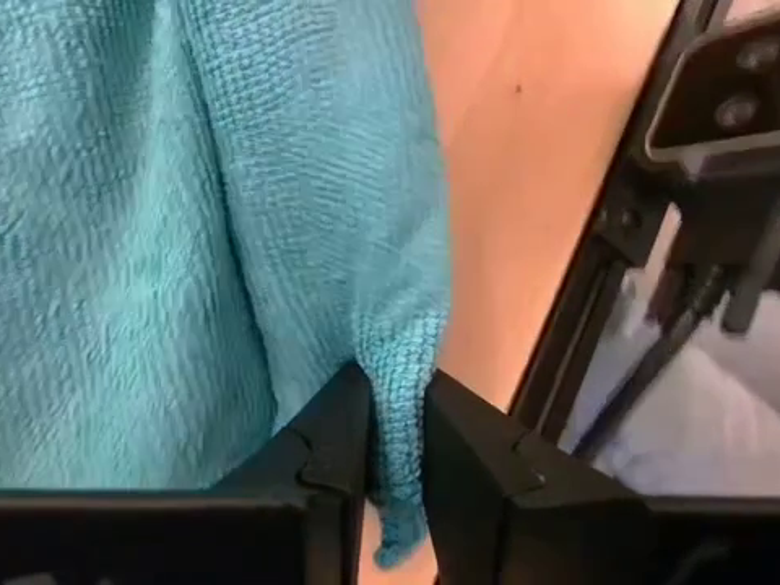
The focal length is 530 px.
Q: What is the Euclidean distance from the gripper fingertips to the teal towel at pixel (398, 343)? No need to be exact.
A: 18 millimetres
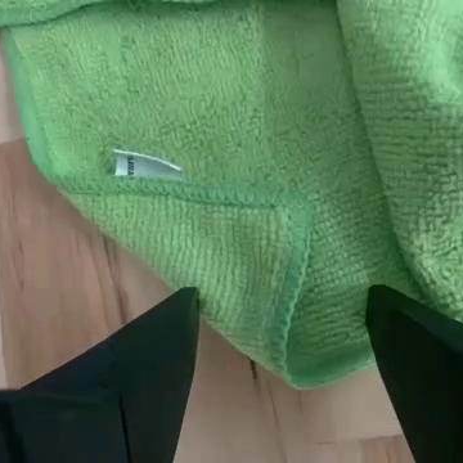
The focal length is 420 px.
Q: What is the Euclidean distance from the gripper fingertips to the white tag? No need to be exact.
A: 55 millimetres
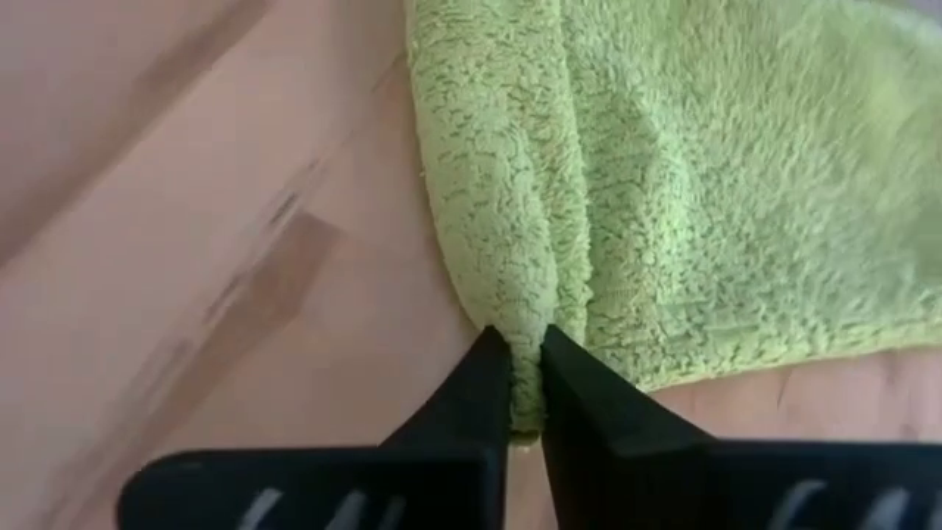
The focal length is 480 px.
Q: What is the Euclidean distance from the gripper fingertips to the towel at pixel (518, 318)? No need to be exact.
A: 8 millimetres
